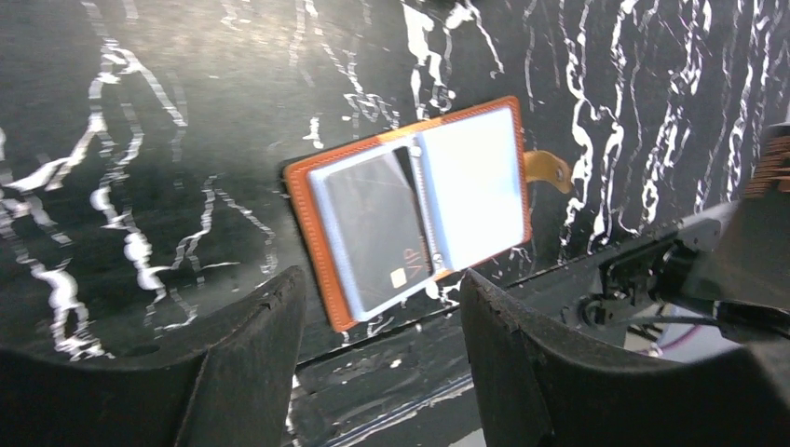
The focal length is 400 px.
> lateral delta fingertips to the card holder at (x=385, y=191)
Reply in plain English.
The lateral offset of the card holder at (x=385, y=191) from the gripper fingertips is 0.001 m right.
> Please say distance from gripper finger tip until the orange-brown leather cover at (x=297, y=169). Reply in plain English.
Right now, the orange-brown leather cover at (x=297, y=169) is 0.085 m from the gripper tips.
